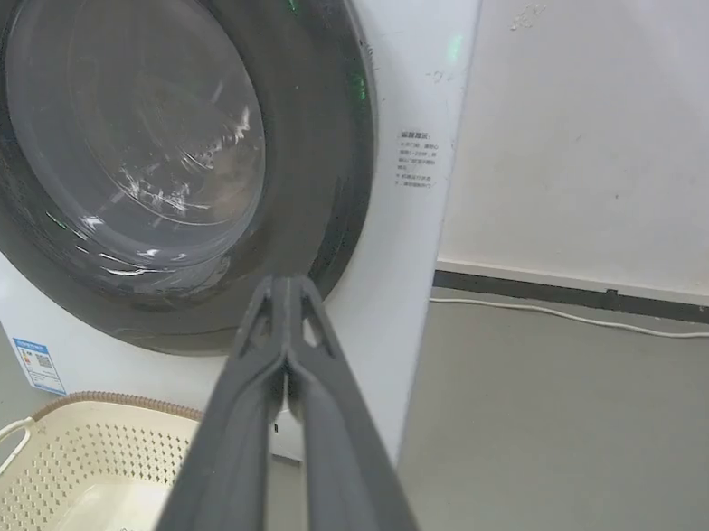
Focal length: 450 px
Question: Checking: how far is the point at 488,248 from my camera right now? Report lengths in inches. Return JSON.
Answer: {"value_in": 39.7}

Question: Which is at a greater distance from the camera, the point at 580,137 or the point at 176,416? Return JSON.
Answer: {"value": "point at 580,137"}

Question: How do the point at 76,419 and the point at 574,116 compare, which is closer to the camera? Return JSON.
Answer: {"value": "point at 76,419"}

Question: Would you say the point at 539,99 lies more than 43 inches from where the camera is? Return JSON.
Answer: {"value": false}

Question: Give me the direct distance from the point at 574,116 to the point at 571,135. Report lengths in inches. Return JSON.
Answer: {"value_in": 1.3}

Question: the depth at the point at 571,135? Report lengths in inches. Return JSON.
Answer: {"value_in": 34.3}

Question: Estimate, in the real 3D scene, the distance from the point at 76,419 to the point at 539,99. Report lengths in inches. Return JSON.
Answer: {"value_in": 35.8}

